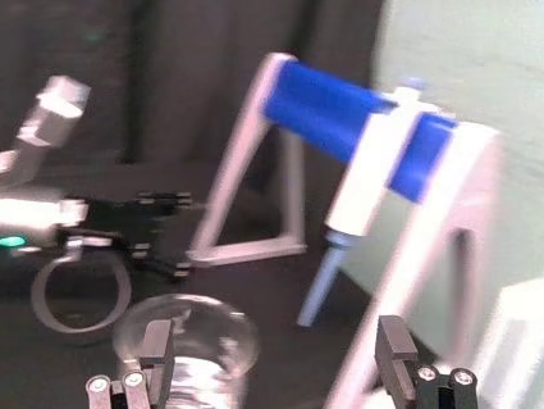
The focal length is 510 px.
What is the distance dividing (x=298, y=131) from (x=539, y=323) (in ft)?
0.955

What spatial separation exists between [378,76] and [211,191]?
1.416 ft

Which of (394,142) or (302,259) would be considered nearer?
(394,142)

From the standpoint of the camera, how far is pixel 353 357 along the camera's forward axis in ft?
1.449

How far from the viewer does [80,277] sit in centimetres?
58.5

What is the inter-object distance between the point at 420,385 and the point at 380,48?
956mm

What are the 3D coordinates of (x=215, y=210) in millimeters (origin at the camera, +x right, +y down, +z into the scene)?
(-71, 7, 635)

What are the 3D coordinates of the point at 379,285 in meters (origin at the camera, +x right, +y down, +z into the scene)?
(0.227, 0.170, 1.104)

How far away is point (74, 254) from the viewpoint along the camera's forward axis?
45.7 cm

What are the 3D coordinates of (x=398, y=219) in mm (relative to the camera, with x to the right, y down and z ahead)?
(252, 29, 1031)

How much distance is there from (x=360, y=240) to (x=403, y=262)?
0.745m

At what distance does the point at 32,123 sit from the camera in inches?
14.73

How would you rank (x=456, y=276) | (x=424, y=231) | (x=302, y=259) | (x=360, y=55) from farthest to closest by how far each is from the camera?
(x=360, y=55), (x=302, y=259), (x=456, y=276), (x=424, y=231)

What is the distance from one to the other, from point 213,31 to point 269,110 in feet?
1.213

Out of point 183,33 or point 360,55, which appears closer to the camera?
point 183,33

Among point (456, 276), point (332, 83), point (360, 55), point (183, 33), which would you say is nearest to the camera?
point (456, 276)

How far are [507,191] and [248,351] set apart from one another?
606mm

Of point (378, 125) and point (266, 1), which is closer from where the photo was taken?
point (378, 125)

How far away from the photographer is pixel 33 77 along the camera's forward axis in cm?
80.1

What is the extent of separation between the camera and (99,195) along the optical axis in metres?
0.802

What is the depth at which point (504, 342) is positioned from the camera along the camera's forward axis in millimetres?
357

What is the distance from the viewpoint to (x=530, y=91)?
763 millimetres

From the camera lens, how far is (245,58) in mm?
930
